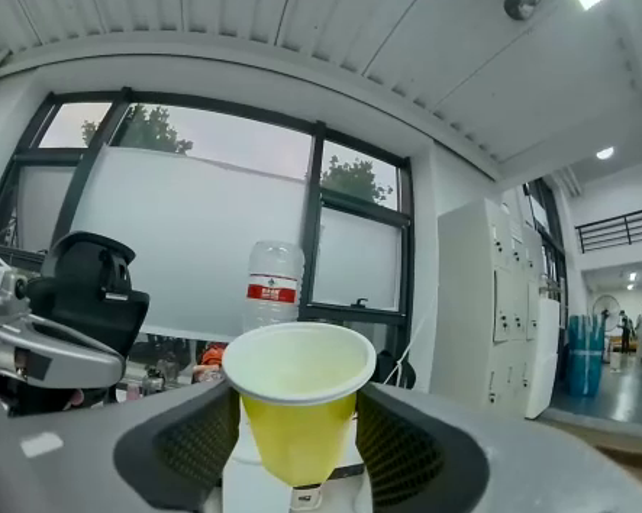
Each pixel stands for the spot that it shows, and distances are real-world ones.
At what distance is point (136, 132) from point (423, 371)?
2.682m

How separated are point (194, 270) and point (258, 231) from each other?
0.478 meters

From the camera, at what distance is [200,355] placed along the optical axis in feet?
3.877

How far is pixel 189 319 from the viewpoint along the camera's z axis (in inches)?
45.38

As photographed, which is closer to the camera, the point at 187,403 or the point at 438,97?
the point at 187,403

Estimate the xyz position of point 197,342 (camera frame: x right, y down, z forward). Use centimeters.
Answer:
(-76.8, 53.4, 117.8)

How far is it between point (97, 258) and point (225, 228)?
2.904 ft

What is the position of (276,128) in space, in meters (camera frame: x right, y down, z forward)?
(-0.336, -1.023, 1.606)

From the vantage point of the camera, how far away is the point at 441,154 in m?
1.776

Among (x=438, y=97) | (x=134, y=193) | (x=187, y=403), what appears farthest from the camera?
(x=438, y=97)

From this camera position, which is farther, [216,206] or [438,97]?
[438,97]

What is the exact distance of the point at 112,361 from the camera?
4.40 inches

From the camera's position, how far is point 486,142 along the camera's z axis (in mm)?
1867

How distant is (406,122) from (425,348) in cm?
175.8

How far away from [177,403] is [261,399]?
0.034 meters

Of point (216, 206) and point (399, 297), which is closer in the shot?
point (216, 206)

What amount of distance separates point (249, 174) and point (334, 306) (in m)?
1.075

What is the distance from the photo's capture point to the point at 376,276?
164.1 centimetres

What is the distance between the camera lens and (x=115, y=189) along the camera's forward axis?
3.567ft

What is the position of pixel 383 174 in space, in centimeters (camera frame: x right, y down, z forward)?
(56.1, -73.5, 191.5)

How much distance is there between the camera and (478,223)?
1219 millimetres

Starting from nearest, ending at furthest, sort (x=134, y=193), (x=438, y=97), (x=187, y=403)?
1. (x=187, y=403)
2. (x=134, y=193)
3. (x=438, y=97)

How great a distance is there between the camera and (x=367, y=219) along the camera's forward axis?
5.539ft
